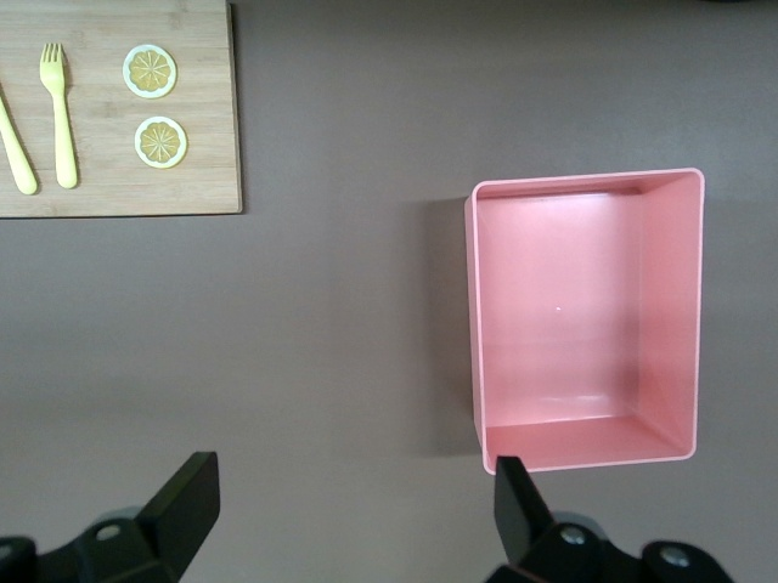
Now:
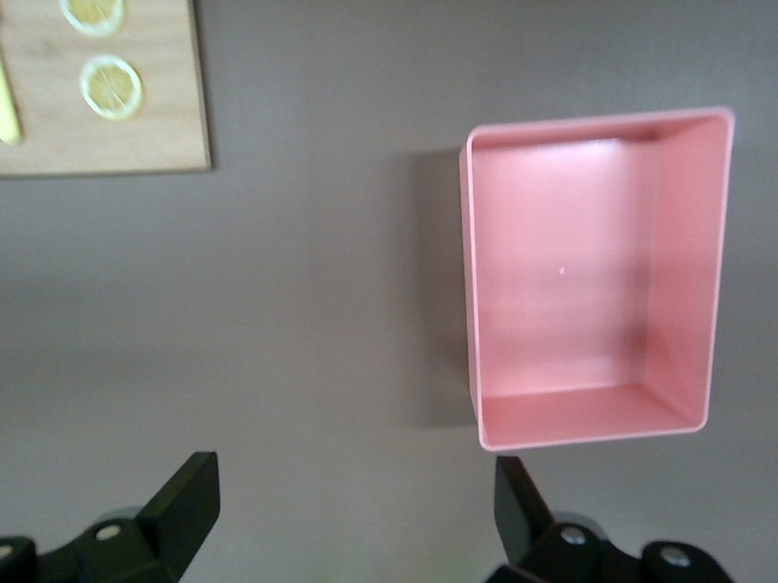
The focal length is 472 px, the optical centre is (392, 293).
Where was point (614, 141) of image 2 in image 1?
[603, 194]
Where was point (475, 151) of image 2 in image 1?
[479, 202]
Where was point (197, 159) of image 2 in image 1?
[231, 204]
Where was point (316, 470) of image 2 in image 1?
[327, 497]
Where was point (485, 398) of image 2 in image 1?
[489, 427]
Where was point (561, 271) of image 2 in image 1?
[557, 310]
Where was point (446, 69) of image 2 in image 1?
[454, 130]
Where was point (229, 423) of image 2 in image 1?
[246, 448]
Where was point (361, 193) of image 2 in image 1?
[376, 237]
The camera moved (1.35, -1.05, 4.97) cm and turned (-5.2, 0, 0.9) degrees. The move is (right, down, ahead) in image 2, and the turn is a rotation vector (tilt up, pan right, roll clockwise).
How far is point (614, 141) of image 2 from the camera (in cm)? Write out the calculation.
Same point in image 1: (603, 194)
Lens distortion: small
Corrected for the turn = (603, 194) rotated by (5.2, 0, -0.9) degrees = (606, 145)
Disparity in x = 606 - 614 = -8 px, too small to triangulate
Depth by eye ≈ 51.5 cm
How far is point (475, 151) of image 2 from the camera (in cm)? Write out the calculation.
Same point in image 1: (479, 202)
Lens distortion: small
Corrected for the turn = (479, 202) rotated by (5.2, 0, -0.9) degrees = (479, 155)
Disparity in x = 479 - 475 = 4 px, too small to triangulate
Depth by eye ≈ 51.2 cm
